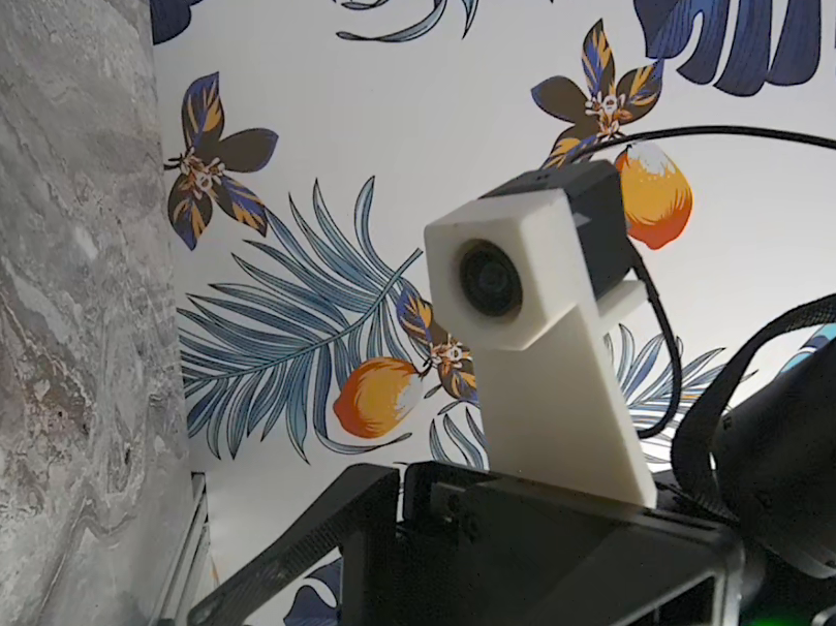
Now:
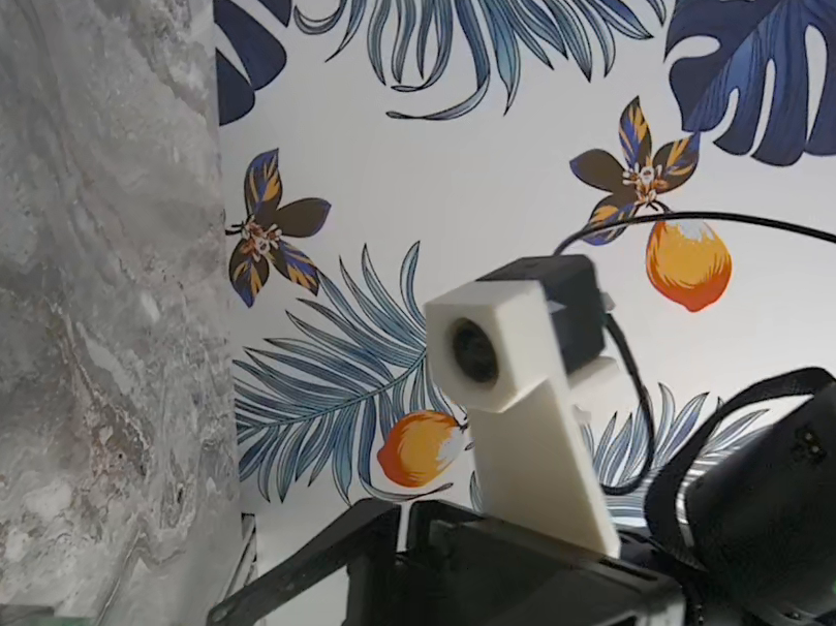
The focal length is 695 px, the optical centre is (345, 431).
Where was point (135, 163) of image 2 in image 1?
[61, 72]
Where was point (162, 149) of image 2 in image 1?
[91, 59]
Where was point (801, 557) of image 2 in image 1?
out of view
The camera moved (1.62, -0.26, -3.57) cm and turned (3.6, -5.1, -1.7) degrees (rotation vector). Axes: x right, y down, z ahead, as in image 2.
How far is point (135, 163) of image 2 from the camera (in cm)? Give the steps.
Match in image 1: (61, 72)
Lens distortion: small, but non-square pixels can throw off triangulation
Estimated depth ≈ 38.5 cm
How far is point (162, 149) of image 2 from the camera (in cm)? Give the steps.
Match in image 1: (91, 59)
Lens distortion: small, but non-square pixels can throw off triangulation
Estimated depth ≈ 43.0 cm
